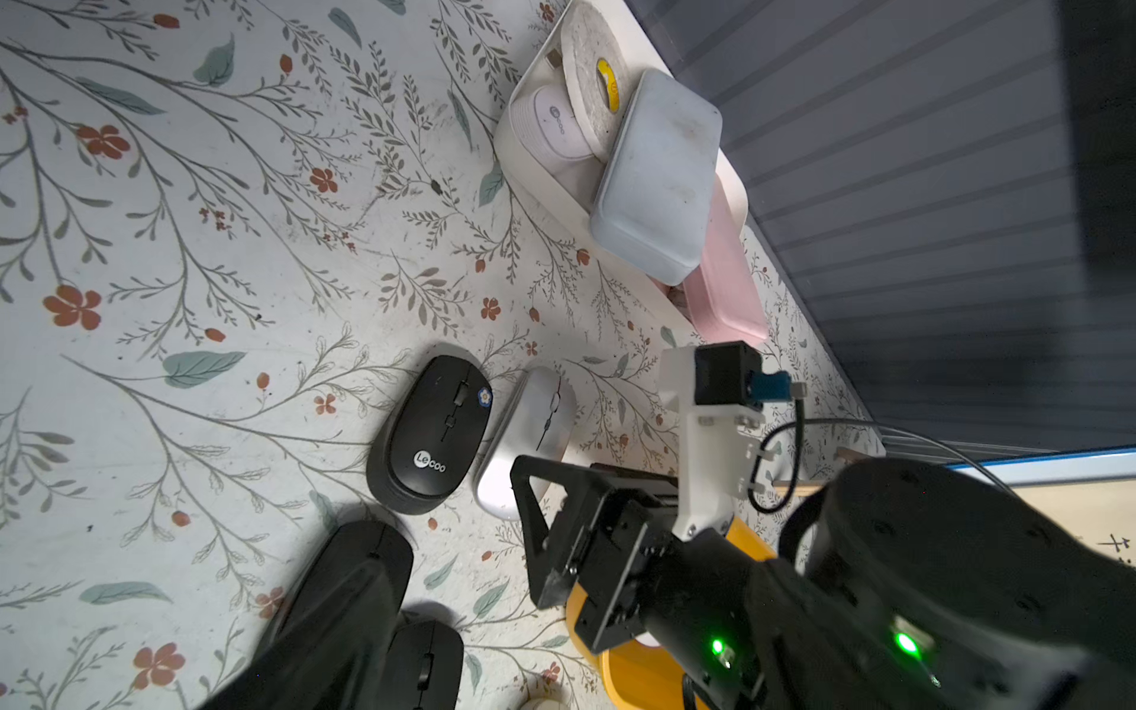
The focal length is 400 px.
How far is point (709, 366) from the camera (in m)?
0.203
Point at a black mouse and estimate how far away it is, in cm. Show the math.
Location: (432, 432)
Edges: (393, 411), (471, 462)
Size in the image = √((471 − 393)² + (462 − 411)²) = 93 px
Actual size ≈ 5.8 cm
Depth = focal length × actual size ÷ size in the image = 400 × 5.8 ÷ 93 = 24.9 cm
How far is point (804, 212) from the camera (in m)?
0.529
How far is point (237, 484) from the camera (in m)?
0.211
